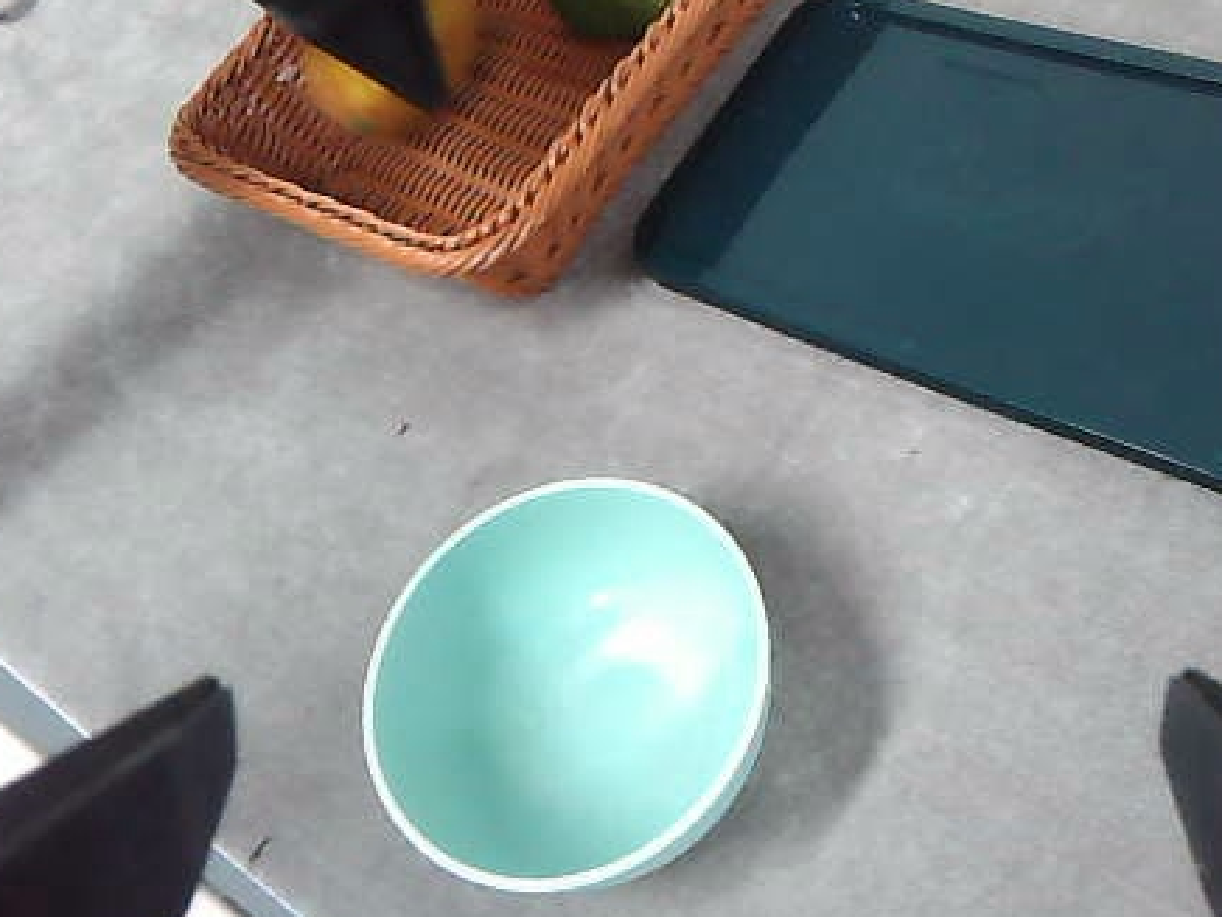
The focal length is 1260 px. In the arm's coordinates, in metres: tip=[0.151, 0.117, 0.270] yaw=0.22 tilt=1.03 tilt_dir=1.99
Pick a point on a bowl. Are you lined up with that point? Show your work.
Bowl: pixel (567, 682)
Spot straight below the gripper: below the image
Error right in the image: about -0.124 m
Error up in the image: about 0.121 m
Image right, in the arm's axes = (cos(yaw), sin(yaw)) = (cos(0.22), sin(0.22)) = (0.976, 0.218)
Image up, in the arm's axes = (-sin(yaw), cos(yaw)) = (-0.218, 0.976)
Move = error right * image right + error up * image up = -0.124 * (0.976, 0.218) + 0.121 * (-0.218, 0.976) = (-0.147, 0.091) m
New position = tip + move = (0.151, 0.117) + (-0.147, 0.091) = (0.004, 0.208) m
Distance to move = sqrt((-0.147)^2 + 0.091^2) = 0.173 m
Lined up (within 0.02 m)? 0.173 >= 0.02, so no
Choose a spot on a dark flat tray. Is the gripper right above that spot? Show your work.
Dark flat tray: pixel (1072, 231)
Spot straight below the gripper: below the image
Error right in the image: about 0.060 m
Error up in the image: about 0.267 m
Image right, in the arm's axes = (cos(yaw), sin(yaw)) = (cos(0.22), sin(0.22)) = (0.976, 0.218)
Image up, in the arm's axes = (-sin(yaw), cos(yaw)) = (-0.218, 0.976)
Move = error right * image right + error up * image up = 0.060 * (0.976, 0.218) + 0.267 * (-0.218, 0.976) = (0.000, 0.274) m
New position = tip + move = (0.151, 0.117) + (0.000, 0.274) = (0.151, 0.391) m
Distance to move = sqrt(0.000^2 + 0.274^2) = 0.274 m
Lined up (within 0.02 m)? 0.274 >= 0.02, so no
